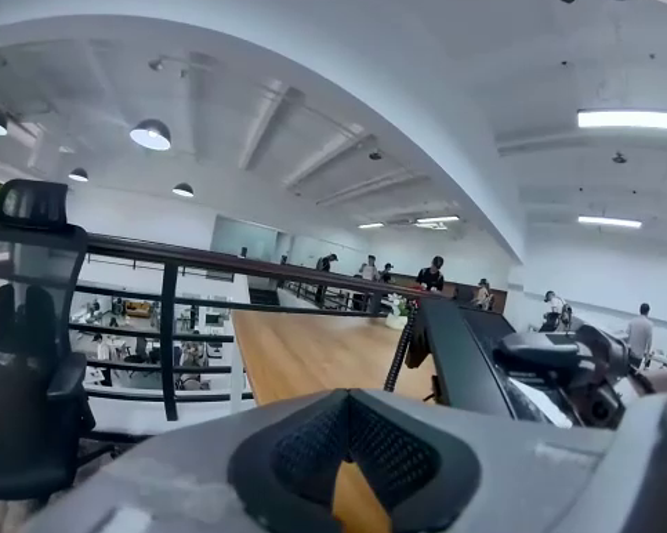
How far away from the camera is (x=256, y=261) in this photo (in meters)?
1.060

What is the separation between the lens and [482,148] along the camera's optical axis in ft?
8.070

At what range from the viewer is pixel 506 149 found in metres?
2.576

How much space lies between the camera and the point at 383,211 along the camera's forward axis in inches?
252.18

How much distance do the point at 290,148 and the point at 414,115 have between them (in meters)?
3.889

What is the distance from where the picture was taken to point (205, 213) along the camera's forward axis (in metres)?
5.859

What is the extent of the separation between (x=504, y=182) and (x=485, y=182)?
1176mm

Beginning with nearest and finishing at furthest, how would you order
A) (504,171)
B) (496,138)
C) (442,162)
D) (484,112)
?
(442,162), (484,112), (496,138), (504,171)

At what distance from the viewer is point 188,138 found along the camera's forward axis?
4251 mm

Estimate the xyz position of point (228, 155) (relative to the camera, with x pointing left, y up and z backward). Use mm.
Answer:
(2931, 3149, -5208)

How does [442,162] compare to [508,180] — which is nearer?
[442,162]

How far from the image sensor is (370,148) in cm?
390.6

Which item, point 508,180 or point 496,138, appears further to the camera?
point 508,180

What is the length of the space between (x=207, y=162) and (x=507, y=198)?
762.1cm

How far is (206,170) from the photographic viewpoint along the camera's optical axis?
5.490 metres

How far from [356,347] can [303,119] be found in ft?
14.185

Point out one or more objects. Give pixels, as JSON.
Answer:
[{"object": "black coiled cord", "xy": [405, 337]}]

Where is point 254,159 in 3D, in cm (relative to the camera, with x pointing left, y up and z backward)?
(221.3, 304.0, -541.6)
